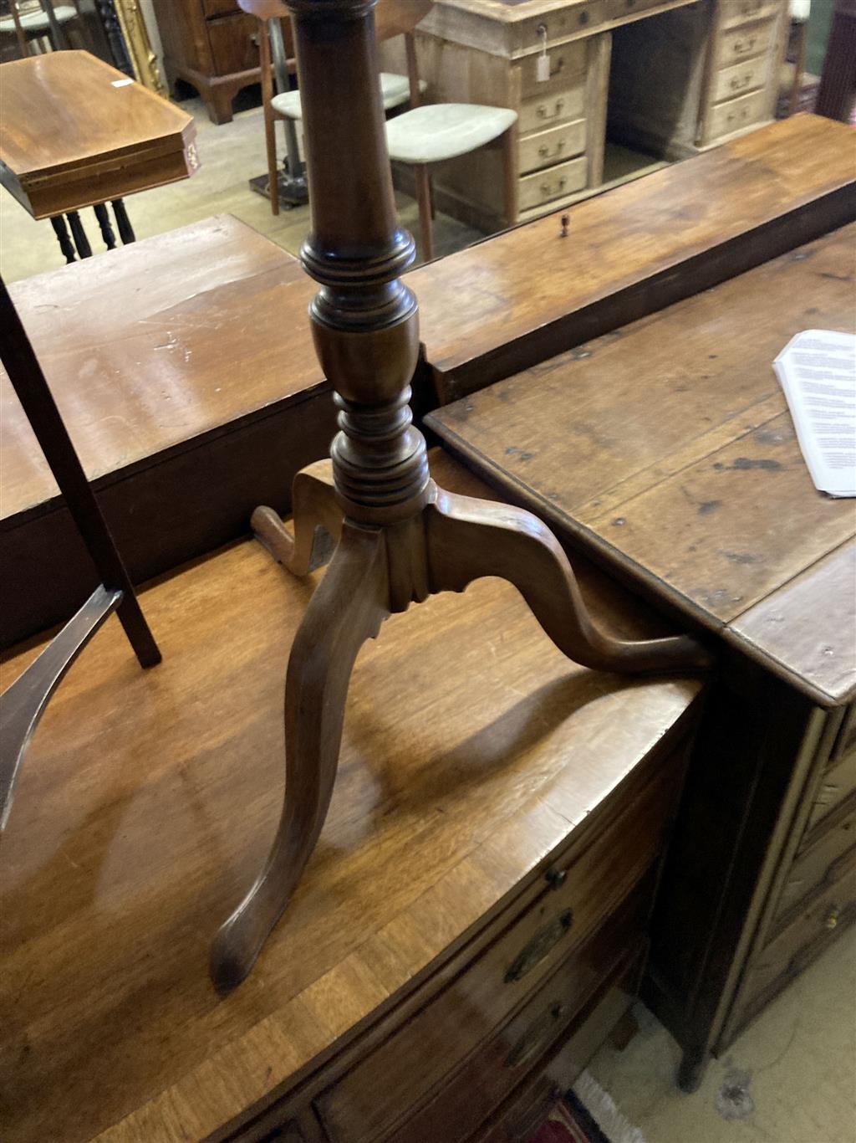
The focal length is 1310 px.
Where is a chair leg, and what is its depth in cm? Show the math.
Position in the image: (510, 174)
Edges: (510, 125), (512, 225)
Size in pixels = √((512 - 510)² + (225 - 125)²) = 100 px
Physical size ≈ 31.2 cm
Distance = focal length · physical size / size in pixels = 1310 · 31.2 / 100 = 408.7 cm
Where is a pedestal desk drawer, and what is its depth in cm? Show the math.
Position in the image: (556, 25)
Edges: (512, 43), (605, 8)
Size in pixels = √((605 - 512)² + (43 - 8)²) = 99 px
Physical size ≈ 30.4 cm
Distance = focal length · physical size / size in pixels = 1310 · 30.4 / 99 = 402.3 cm
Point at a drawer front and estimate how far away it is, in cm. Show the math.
Position in the image: (558, 66)
Edges: (521, 87), (588, 52)
Size in pixels = √((588 - 521)² + (87 - 52)²) = 76 px
Physical size ≈ 23.8 cm
Distance = focal length · physical size / size in pixels = 1310 · 23.8 / 76 = 410.2 cm
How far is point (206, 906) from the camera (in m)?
1.939
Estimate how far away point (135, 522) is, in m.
2.189
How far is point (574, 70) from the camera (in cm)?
415.2
